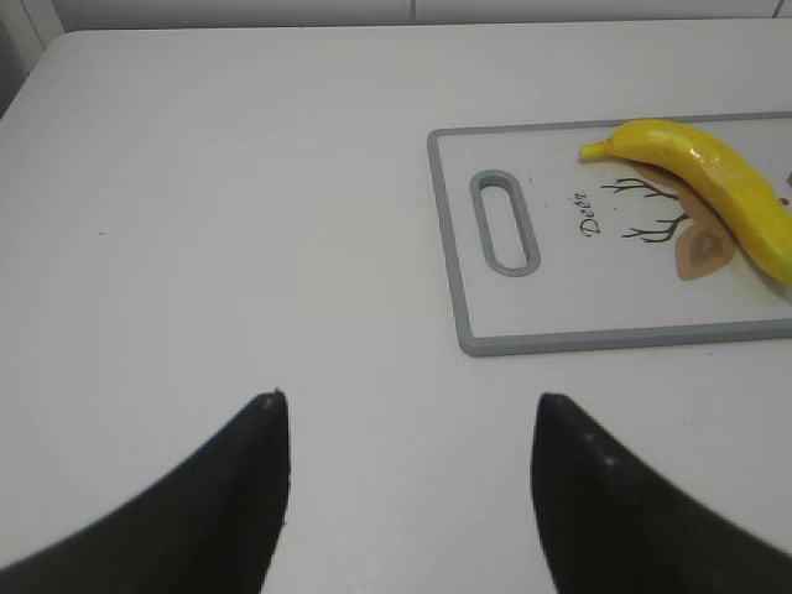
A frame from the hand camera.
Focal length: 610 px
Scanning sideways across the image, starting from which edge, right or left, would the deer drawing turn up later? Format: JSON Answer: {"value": "left"}
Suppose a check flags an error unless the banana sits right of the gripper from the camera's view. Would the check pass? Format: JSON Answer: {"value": "yes"}
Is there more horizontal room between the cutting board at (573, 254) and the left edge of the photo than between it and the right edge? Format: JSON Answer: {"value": "yes"}
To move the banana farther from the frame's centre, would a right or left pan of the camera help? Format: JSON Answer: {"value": "left"}
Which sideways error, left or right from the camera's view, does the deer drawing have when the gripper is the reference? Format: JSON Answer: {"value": "right"}
